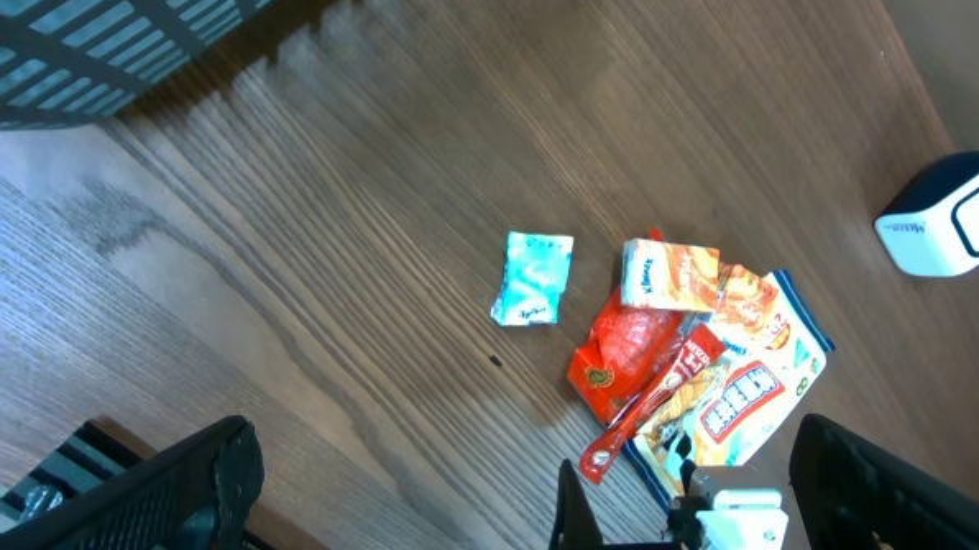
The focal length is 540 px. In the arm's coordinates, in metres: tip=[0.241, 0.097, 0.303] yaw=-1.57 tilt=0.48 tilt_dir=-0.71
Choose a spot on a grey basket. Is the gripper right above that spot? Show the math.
Grey basket: at (107, 18)
Spot straight below the gripper: (386, 259)
Gap right in the image ≈ -0.115 m
Gap up in the image ≈ 0.112 m
Image right, in the arm's axes = (cos(yaw), sin(yaw)) = (cos(-1.57), sin(-1.57)) = (0.001, -1.000)
Image up, in the arm's axes = (-sin(yaw), cos(yaw)) = (1.000, 0.001)
Move = gap right × image right + gap up × image up = -0.115 × (0.001, -1.000) + 0.112 × (1.000, 0.001) = (0.112, 0.115) m
Goal = tip + move = (0.241, 0.097) + (0.112, 0.115) = (0.353, 0.212) m
Length of the move = √(0.112² + 0.115²) = 0.161 m
Lined up (within 0.02 m)? 0.161 ≥ 0.02, so no
